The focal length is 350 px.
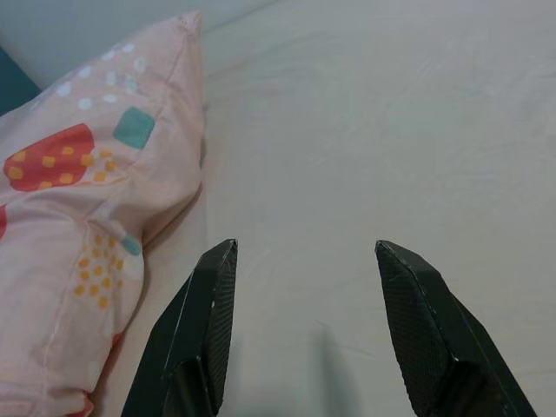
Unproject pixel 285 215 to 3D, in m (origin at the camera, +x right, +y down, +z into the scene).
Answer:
(0.002, 0.008, 0.274)

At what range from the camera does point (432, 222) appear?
0.224m

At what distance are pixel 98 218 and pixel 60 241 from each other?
2.9 cm

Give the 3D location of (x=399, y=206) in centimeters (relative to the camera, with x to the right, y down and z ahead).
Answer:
(7.9, 0.1, 24.1)

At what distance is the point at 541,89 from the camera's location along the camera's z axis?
10.85 inches

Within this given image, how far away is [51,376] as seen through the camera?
17.2 centimetres

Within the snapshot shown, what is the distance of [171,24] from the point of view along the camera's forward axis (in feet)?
1.266

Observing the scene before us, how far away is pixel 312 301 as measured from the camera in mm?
215

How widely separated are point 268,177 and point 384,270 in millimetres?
215

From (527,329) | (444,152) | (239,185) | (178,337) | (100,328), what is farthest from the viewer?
(239,185)

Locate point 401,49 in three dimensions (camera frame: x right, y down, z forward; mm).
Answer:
(133, -175, 394)

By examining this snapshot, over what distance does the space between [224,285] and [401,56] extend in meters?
0.375

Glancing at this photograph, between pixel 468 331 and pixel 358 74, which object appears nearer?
pixel 468 331

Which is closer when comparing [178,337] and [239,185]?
[178,337]

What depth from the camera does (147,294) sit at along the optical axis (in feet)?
0.875

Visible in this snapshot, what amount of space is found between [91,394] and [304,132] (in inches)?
10.47

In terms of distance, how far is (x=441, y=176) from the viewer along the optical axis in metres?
0.245

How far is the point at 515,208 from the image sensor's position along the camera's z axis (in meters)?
0.210

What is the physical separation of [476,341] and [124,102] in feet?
1.069

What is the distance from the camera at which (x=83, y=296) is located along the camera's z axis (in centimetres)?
20.6

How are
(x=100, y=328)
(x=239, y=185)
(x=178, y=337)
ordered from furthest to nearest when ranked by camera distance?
(x=239, y=185) → (x=100, y=328) → (x=178, y=337)

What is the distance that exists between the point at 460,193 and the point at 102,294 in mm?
240

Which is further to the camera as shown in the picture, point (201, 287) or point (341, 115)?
point (341, 115)
